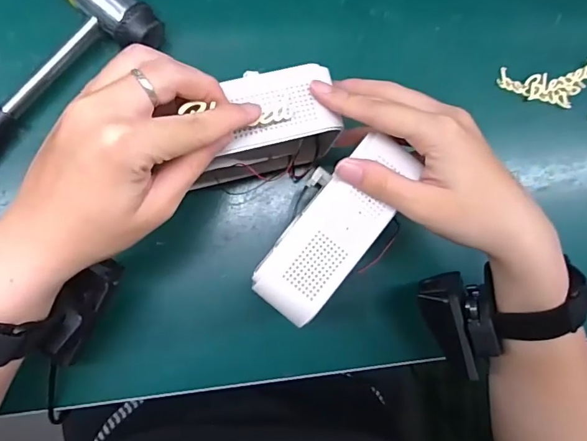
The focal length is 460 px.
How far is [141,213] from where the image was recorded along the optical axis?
22.7cm

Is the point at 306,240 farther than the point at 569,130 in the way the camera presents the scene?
No

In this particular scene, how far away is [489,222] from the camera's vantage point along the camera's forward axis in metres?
0.255

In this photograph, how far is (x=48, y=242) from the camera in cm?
21.8

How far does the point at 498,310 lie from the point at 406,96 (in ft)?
0.481

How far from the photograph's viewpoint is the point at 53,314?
26.6cm

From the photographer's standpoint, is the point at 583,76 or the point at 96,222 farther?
the point at 583,76

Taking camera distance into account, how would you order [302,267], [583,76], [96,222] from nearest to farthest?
[96,222] → [302,267] → [583,76]

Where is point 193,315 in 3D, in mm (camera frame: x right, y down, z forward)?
(-78, 74, 359)

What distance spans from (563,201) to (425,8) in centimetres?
19.9

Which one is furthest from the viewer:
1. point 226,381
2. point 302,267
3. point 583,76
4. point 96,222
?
point 583,76

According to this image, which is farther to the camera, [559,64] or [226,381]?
[559,64]

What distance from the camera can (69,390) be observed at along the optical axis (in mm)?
336

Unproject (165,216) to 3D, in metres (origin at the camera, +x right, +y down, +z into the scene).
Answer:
(-0.066, -0.002, 0.239)

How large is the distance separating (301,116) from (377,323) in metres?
0.190

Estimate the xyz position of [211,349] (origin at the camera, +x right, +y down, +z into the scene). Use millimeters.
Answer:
(-64, 100, 356)

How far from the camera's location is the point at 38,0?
35.0cm

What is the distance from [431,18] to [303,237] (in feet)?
0.770

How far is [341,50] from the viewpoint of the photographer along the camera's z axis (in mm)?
382

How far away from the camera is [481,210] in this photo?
0.253 m

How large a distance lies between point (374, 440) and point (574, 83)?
1.086ft

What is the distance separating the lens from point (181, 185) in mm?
239

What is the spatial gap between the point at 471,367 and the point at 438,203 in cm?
12.2
